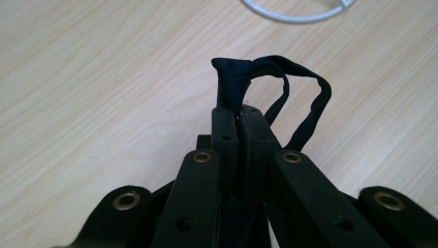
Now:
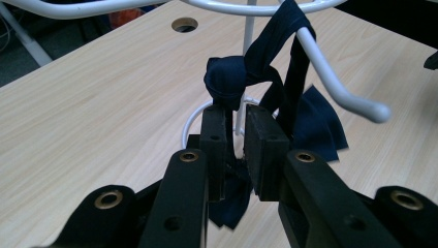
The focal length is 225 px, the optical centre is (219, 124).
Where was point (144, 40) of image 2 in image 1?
out of view
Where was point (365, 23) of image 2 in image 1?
out of view
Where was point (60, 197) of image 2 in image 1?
[102, 24]
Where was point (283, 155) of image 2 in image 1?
on the gripper
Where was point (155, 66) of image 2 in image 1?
out of view
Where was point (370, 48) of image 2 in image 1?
out of view
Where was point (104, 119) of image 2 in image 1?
out of view
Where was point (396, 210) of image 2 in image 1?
on the gripper
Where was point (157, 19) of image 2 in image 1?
out of view
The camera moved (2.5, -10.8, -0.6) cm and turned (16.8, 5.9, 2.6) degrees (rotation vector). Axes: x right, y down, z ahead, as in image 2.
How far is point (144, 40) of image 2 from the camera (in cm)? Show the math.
Same point in image 1: out of view, so can't triangulate
Estimated depth ~ 38.9 cm
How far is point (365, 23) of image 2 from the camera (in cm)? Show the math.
Same point in image 1: out of view, so can't triangulate
Estimated depth ~ 42.6 cm
